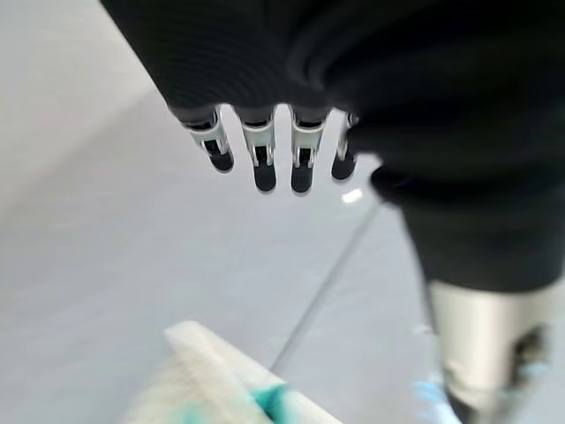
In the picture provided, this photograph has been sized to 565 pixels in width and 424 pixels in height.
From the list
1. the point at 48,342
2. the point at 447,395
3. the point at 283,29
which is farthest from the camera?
the point at 48,342

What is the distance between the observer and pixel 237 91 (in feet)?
0.216

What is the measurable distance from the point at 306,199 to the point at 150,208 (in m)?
0.391

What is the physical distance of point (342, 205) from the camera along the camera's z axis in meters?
0.713

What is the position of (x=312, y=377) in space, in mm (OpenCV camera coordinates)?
(46, 297, 551)

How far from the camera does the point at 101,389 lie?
518mm

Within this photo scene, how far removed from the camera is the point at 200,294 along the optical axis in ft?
1.984

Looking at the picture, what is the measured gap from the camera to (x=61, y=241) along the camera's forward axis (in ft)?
2.073

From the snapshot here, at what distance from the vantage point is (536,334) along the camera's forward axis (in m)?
0.160

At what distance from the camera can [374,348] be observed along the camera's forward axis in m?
0.578

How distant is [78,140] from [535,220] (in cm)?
96.8

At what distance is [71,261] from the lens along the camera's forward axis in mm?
616

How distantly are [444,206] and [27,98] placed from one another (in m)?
0.875

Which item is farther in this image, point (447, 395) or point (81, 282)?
point (81, 282)

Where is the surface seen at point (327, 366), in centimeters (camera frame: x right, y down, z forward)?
(8.0, 28.0, 56.2)

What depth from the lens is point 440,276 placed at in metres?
0.138

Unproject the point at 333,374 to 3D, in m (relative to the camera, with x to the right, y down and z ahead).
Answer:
(0.089, 0.293, 0.556)

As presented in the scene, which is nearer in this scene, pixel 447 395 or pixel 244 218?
pixel 447 395

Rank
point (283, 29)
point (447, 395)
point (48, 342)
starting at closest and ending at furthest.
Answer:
point (283, 29) → point (447, 395) → point (48, 342)

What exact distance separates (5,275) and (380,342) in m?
0.818

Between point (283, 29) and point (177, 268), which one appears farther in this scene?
point (177, 268)

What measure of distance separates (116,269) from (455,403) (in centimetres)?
65.0

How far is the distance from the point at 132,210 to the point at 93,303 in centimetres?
22.4
